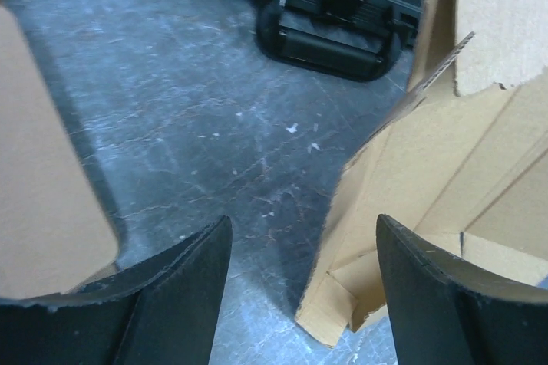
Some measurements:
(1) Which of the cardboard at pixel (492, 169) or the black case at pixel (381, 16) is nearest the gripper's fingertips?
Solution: The cardboard.
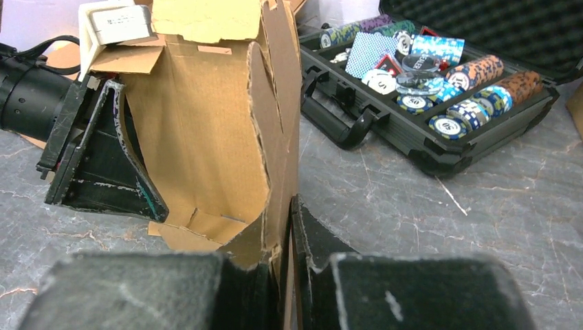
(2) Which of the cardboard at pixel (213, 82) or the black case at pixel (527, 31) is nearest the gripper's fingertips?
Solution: The cardboard.
